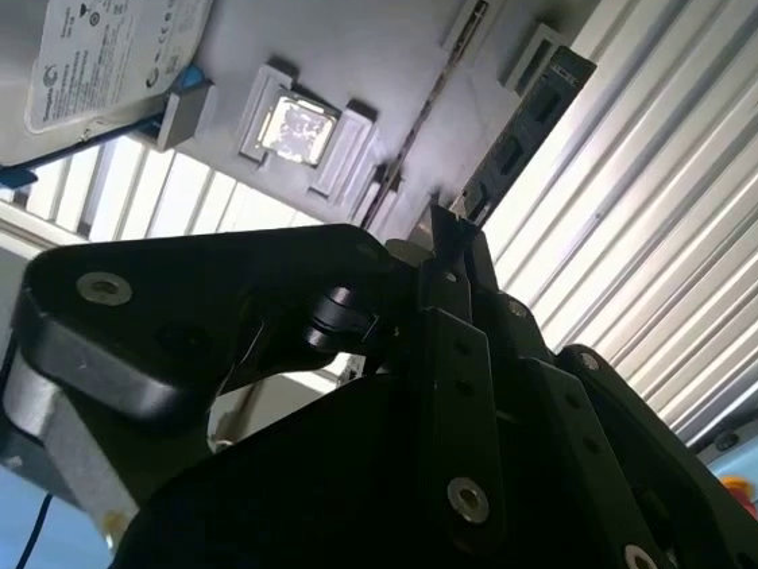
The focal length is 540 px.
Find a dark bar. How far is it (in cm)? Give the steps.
Position in the image: (533, 134)
Edge pixels: (464, 216), (578, 56)
Apparent size = √((578 - 464)² + (216 - 56)²) = 196 px
Physical size ≈ 5.3 cm
Depth = focal length × physical size / apparent size = 540 × 5.3 / 196 = 14.6 cm
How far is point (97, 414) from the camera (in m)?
0.07
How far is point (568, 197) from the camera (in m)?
0.32
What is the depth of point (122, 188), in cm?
32.6
